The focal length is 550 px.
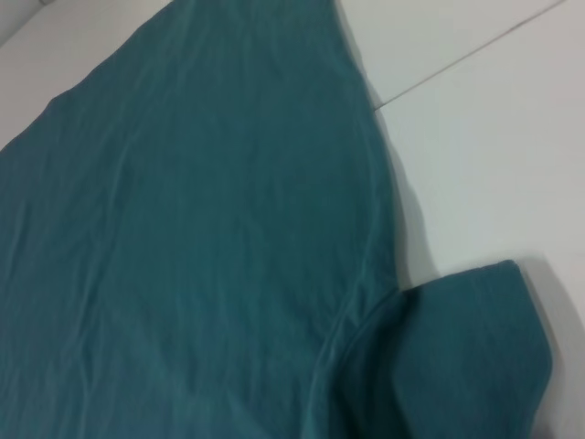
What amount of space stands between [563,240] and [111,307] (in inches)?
11.77

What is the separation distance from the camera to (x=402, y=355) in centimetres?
24.8

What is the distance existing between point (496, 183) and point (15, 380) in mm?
380

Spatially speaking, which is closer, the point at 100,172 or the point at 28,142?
the point at 100,172

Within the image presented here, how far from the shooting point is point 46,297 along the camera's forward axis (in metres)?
0.459

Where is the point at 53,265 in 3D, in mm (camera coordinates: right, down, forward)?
(-209, 38, 477)

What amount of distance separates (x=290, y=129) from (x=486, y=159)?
142 millimetres

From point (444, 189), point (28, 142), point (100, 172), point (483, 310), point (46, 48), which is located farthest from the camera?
point (46, 48)

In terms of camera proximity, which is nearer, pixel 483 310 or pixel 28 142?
pixel 483 310

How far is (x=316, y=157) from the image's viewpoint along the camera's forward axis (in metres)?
0.343

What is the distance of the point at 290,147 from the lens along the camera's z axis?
36.2 centimetres

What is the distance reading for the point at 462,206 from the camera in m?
0.269

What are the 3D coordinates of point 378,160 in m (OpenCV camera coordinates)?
(0.045, -0.034, 0.312)

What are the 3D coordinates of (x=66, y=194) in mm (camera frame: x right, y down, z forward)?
(-219, -26, 526)

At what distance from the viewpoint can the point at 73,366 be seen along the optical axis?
39.3 centimetres

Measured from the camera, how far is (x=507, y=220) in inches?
9.91

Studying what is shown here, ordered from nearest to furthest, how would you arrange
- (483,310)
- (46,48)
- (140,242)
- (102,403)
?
(483,310) < (102,403) < (140,242) < (46,48)

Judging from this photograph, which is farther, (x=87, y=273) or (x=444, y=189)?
(x=87, y=273)

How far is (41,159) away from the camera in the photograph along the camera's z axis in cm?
59.9

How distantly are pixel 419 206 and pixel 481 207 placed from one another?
0.032 metres

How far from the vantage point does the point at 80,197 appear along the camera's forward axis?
50.5 cm

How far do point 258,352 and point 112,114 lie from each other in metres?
0.341

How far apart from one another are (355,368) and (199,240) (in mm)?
163
